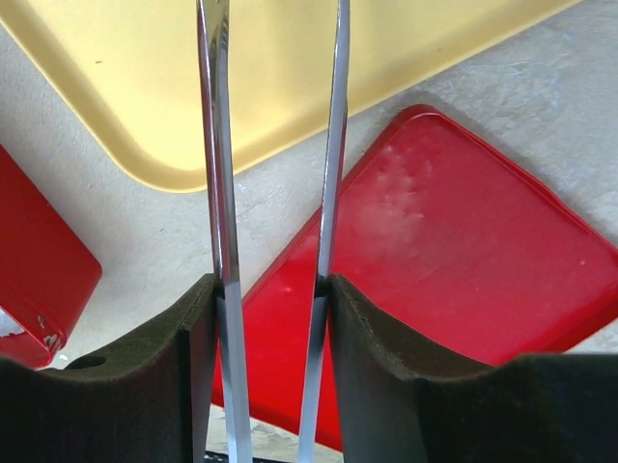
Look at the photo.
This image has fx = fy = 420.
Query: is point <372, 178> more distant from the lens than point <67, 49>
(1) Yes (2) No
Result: (1) Yes
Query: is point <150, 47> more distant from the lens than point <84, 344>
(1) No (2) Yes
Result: (1) No
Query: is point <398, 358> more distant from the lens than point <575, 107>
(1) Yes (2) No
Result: (2) No
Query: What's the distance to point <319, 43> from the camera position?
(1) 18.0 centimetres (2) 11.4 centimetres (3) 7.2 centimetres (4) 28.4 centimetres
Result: (1) 18.0 centimetres
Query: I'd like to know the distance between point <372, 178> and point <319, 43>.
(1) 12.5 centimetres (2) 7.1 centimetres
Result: (2) 7.1 centimetres
